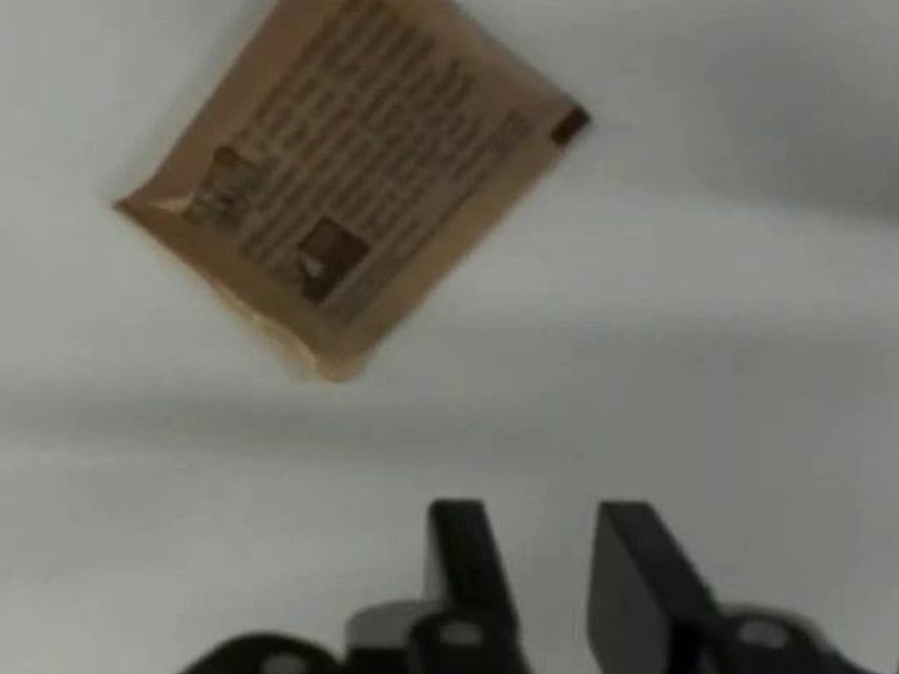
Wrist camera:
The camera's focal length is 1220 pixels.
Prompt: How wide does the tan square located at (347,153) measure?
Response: That'd be about 5.9 centimeters.

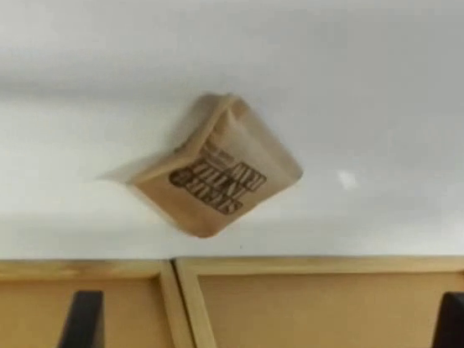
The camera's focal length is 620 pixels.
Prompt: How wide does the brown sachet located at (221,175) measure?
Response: That'd be about 5.0 centimeters.

